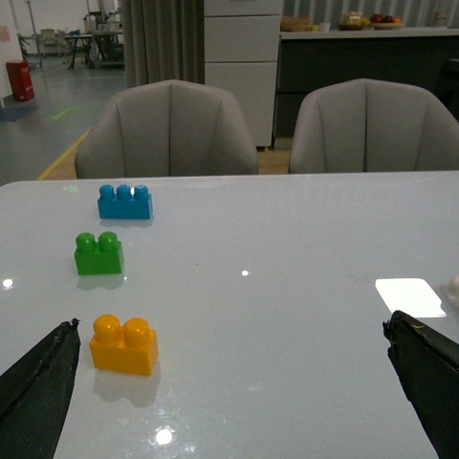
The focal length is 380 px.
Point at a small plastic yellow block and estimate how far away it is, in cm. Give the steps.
Position in the image: (127, 348)
Endpoints: (91, 339), (157, 348)
Apparent span = √((157 − 91)² + (348 − 339)²) = 67 px
Physical span ≈ 6.8 cm
Distance = focal length × physical span ÷ apparent span = 380 × 6.8 ÷ 67 = 38.6 cm
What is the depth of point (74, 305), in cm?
50.5
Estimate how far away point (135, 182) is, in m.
0.888
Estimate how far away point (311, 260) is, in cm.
57.8
